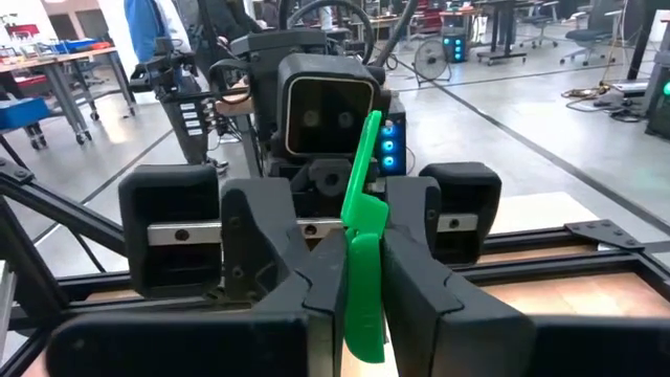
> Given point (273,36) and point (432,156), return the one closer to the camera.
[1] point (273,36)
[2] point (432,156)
[1]
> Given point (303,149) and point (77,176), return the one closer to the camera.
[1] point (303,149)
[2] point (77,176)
[1]
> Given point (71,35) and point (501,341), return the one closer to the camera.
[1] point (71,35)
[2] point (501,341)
[2]
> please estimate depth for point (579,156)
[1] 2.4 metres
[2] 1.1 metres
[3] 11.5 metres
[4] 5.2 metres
[1]
